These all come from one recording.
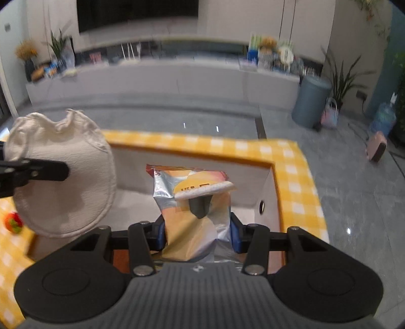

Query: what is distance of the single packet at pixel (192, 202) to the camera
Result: around 4.6 in
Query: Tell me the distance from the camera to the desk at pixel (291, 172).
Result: around 15.5 in
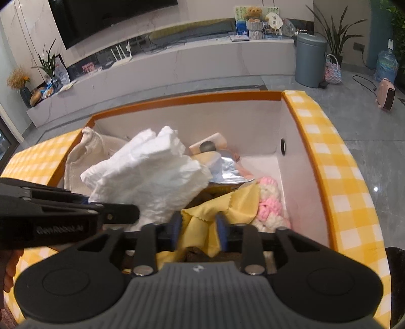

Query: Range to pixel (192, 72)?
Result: around 54.5 in
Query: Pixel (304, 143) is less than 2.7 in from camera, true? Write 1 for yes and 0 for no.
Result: 0
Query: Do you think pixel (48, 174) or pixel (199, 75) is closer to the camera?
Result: pixel (48, 174)
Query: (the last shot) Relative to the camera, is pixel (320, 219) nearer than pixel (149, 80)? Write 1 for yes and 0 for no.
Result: 1
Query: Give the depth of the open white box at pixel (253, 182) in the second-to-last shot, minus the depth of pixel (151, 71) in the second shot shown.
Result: -43.2 in
